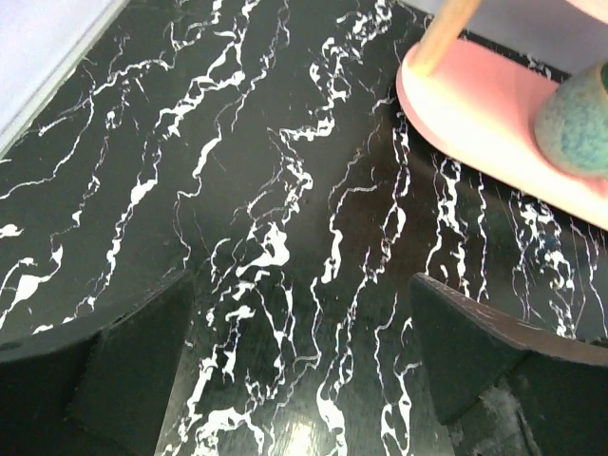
Guess how far point (x=478, y=319) is from the lens. (Unit: inches)
Answer:
4 inches
I'd like to know the distance between point (x=446, y=78) and the pink shelf seen at (x=475, y=114). (Unit: inches)
Answer:
2 inches
Using depth, how far is point (x=379, y=331) from the teal mug seen at (x=579, y=123), in inches?
Answer:
11 inches
is the camera less than 10 inches away from the teal mug seen at (x=579, y=123)
Yes or no?
Answer:
No
Compute the depth of the pink shelf seen at (x=475, y=114) in camera coordinates. (Unit: inches)
Answer:
16 inches
what depth is point (x=118, y=239) at
(Unit: inches)
Answer:
12 inches
